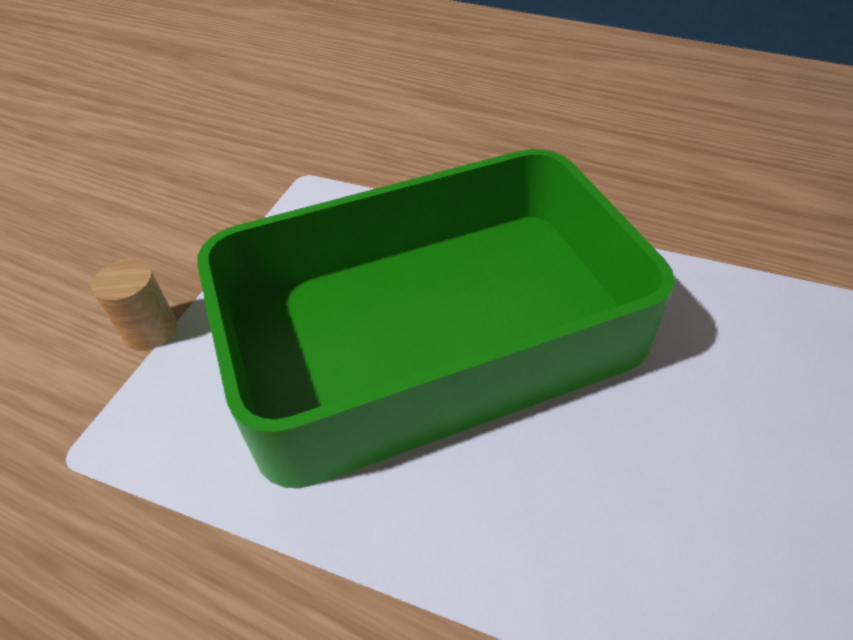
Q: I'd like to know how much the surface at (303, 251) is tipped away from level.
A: 90 deg
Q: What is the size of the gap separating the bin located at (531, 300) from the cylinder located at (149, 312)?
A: 27 millimetres
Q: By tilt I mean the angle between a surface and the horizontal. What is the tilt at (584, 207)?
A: 90 deg
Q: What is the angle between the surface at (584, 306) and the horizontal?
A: 0 deg
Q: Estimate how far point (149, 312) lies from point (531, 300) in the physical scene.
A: 213 millimetres
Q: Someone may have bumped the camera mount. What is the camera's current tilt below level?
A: 49 deg
